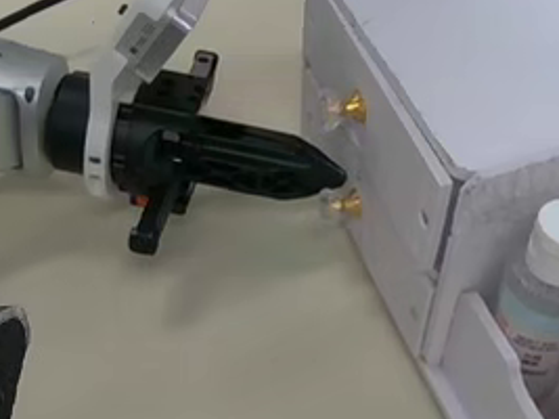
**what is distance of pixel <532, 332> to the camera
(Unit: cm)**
29.0 centimeters.

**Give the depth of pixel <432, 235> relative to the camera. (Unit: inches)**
11.7 inches.

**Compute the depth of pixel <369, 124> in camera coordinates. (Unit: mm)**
332 millimeters.

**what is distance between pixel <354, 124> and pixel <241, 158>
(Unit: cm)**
5.2 centimeters.

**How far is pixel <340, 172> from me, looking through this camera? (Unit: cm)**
37.1 centimeters.

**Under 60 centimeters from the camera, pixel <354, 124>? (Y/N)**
Y.

